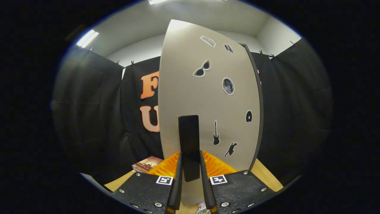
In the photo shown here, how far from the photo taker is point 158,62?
635 mm

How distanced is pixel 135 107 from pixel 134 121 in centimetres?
13.2

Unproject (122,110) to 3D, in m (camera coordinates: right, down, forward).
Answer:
(-0.599, -0.002, 0.677)

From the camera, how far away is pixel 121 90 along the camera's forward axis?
0.687m

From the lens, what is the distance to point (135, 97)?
65.3 cm

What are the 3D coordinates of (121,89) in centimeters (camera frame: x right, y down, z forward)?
(-64.5, -21.7, 68.6)

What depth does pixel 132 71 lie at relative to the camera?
66.3cm

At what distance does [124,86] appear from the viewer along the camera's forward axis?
674 millimetres

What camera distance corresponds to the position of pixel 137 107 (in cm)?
64.9

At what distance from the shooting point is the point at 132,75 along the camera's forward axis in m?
0.664

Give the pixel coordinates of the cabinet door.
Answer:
(208, 98)

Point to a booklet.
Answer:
(145, 164)

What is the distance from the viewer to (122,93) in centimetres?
67.8
